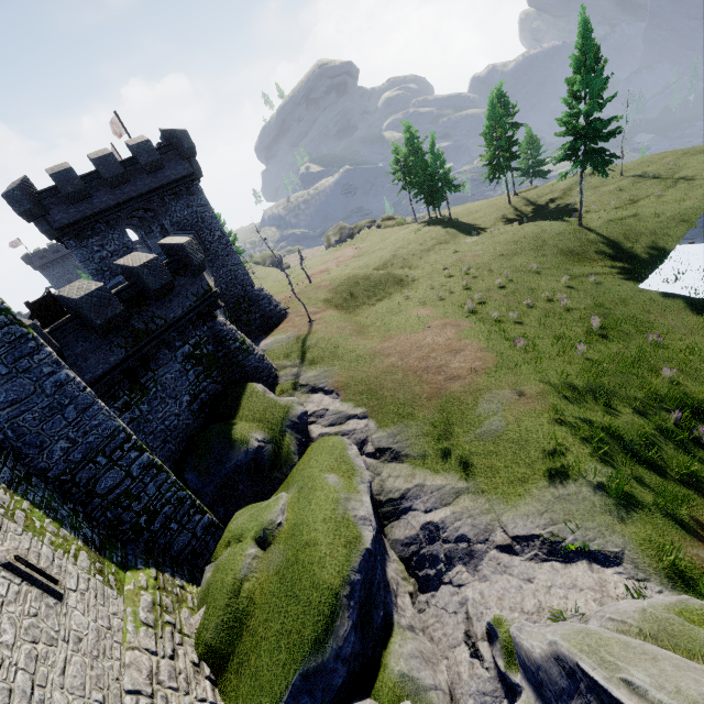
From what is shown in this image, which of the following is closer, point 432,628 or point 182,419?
point 432,628

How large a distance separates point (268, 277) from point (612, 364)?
57.1m

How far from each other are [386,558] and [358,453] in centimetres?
436

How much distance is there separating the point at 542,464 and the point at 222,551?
1187 cm

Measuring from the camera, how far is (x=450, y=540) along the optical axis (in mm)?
12070

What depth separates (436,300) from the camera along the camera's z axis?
88.8 ft

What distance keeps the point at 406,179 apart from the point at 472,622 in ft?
183

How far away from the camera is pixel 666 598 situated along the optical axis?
5.52 metres

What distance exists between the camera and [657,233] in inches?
1105

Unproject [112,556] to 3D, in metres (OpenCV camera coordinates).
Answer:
(-6.90, 5.89, 10.16)

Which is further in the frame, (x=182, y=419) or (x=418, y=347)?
(x=418, y=347)

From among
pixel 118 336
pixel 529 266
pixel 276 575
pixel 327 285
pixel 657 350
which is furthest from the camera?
pixel 327 285

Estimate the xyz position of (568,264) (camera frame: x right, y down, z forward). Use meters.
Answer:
(17.26, -6.98, 28.11)

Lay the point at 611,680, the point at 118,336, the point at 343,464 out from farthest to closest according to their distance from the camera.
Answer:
1. the point at 118,336
2. the point at 343,464
3. the point at 611,680

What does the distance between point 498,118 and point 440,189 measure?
995cm

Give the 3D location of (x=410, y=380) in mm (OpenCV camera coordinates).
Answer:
(3182, 1517, 19031)

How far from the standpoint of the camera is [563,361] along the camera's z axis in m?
17.5

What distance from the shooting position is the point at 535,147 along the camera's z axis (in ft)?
186

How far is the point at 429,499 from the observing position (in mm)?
13703

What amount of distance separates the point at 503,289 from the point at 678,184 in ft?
81.1

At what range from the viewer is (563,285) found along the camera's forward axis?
25109mm

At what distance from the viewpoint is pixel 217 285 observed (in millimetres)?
29125

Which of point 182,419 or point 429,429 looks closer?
point 429,429
